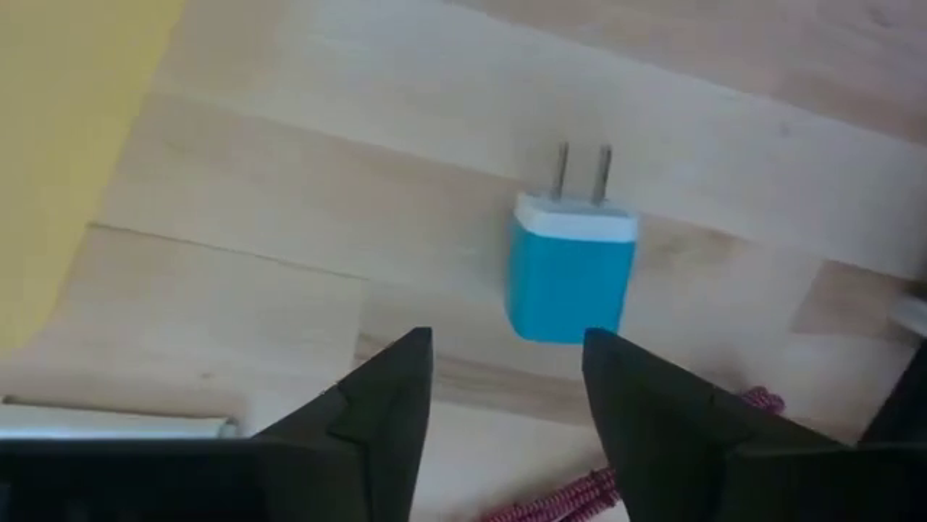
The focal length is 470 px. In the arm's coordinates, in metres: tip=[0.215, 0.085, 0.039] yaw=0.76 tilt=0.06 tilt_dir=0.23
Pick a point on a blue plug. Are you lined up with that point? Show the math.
Blue plug: at (574, 234)
Going straight down, the gripper lands at: (490, 257)
Error right in the image ≈ 0.022 m
Error up in the image ≈ 0.015 m
Image right, in the arm's axes = (cos(yaw), sin(yaw)) = (cos(0.76), sin(0.76)) = (0.725, 0.689)
Image up, in the arm's axes = (-sin(yaw), cos(yaw)) = (-0.689, 0.725)
Move = error right · image right + error up · image up = 0.022 · (0.725, 0.689) + 0.015 · (-0.689, 0.725) = (0.006, 0.026) m
New position = tip + move = (0.215, 0.085) + (0.006, 0.026) = (0.221, 0.111) m
Length of the move = √(0.006² + 0.026²) = 0.027 m
Lined up (within 0.02 m)? 0.027 ≥ 0.02, so no
